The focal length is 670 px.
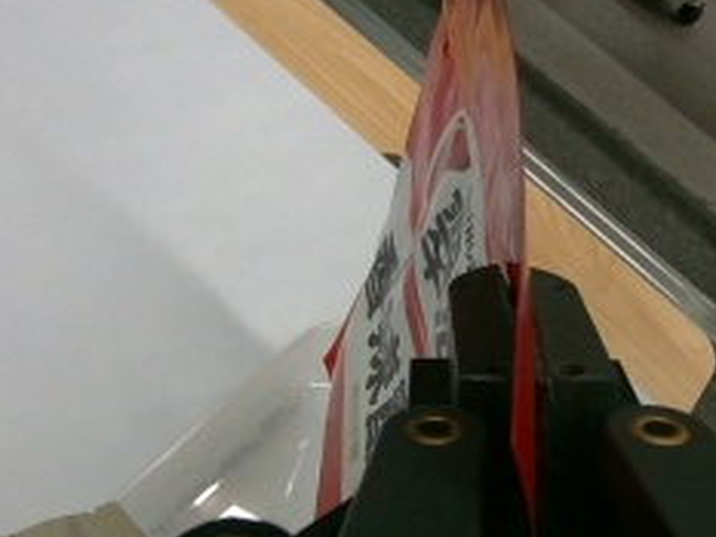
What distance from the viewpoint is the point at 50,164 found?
385 millimetres

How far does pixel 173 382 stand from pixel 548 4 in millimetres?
1507

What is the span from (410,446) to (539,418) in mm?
16

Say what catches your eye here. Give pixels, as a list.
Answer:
- packet (450, 200)

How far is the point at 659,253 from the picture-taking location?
124.8cm

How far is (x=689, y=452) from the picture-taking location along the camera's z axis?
0.063 metres

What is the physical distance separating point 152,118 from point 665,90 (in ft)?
4.615

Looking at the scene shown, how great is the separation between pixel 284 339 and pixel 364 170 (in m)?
0.127

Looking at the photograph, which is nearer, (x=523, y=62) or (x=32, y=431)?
(x=32, y=431)

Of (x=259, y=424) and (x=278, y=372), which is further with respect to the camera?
(x=259, y=424)

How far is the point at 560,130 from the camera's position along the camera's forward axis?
4.470 feet

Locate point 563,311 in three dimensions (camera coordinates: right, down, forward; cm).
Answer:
(2.9, 0.6, 9.1)

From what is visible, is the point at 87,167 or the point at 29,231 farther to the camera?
the point at 87,167

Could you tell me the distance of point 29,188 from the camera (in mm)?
375

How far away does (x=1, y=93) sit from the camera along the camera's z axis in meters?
0.401

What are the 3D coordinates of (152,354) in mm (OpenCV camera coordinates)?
(-99, 42, 343)

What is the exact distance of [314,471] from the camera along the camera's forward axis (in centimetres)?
32.9

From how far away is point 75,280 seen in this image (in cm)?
35.5
